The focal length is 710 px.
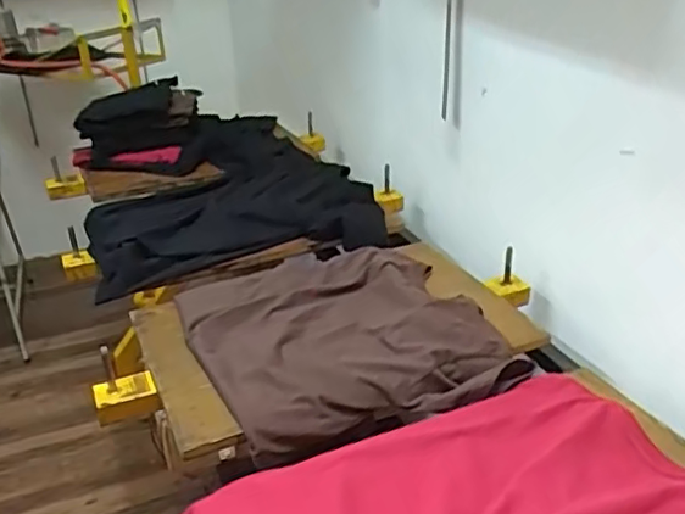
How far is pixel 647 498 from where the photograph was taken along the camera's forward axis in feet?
2.70

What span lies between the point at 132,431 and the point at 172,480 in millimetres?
255

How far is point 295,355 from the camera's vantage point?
1088mm

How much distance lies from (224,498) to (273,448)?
5.02 inches

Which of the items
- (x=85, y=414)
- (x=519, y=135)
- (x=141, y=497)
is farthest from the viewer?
(x=85, y=414)

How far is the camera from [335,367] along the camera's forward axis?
3.536ft

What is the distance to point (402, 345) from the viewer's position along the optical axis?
112.5cm

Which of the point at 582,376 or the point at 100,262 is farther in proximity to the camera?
the point at 100,262

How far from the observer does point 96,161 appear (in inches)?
84.84

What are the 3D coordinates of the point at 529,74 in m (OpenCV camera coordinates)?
(0.364, -0.354, 1.381)

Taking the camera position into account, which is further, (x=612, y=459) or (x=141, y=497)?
(x=141, y=497)

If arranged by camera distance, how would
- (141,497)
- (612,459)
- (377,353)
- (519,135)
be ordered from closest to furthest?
(612,459) < (377,353) < (519,135) < (141,497)

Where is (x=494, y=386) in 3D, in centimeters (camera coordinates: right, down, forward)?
(22.1, 18.9, 103.4)

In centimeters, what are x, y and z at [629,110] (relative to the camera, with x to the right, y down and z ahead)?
(47.9, -24.5, 118.6)

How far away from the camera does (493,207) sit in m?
1.46

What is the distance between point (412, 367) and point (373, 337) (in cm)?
11.3

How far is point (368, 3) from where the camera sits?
228.9cm

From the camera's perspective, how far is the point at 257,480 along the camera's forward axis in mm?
883

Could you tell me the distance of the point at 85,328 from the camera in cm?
269.7

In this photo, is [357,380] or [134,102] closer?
[357,380]

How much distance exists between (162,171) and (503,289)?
105.0 cm

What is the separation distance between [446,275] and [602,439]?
20.28 inches

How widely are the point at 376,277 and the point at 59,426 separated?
1.38 metres
